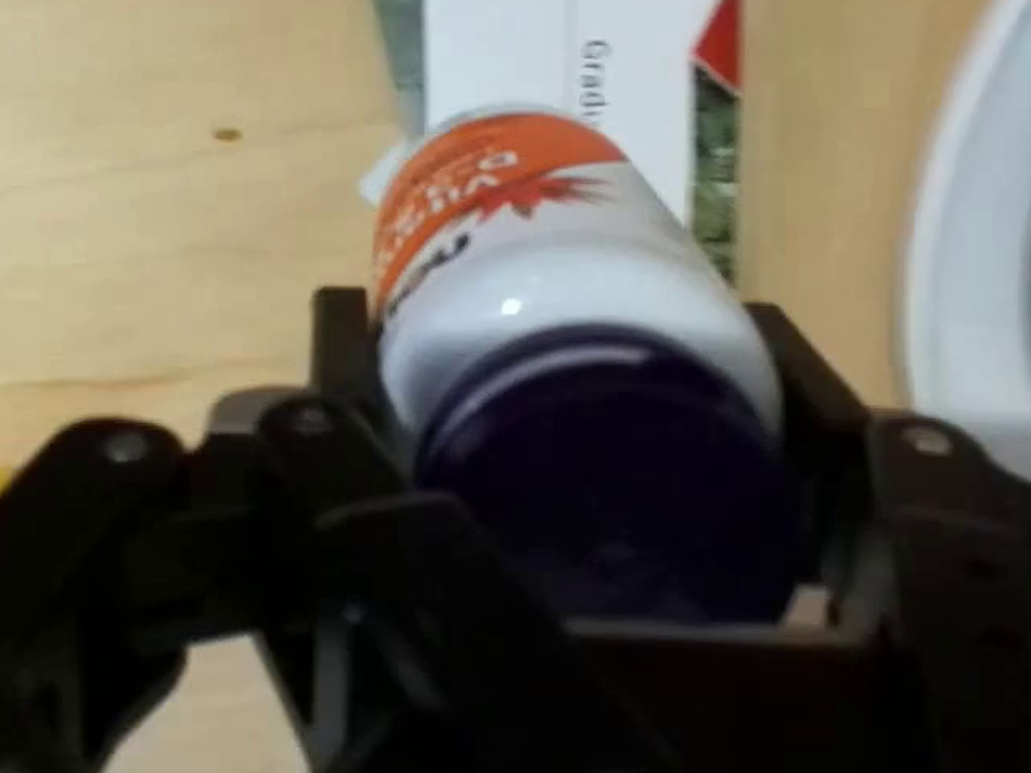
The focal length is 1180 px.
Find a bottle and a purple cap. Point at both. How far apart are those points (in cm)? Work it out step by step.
Bottle: pixel (580, 375), depth ≈ 13.0 cm
Purple cap: pixel (601, 447), depth ≈ 13.0 cm
Gap in the image plane ≈ 0.8 cm
Depth gap = 13.0 - 13.0 = 0.0 cm
Total distance = √(gap in the image plane² + depth gap²) = √(0.8² + 0.0²) = 0.8 cm
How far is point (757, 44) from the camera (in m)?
0.268
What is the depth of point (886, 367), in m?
0.291
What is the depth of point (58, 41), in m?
0.284
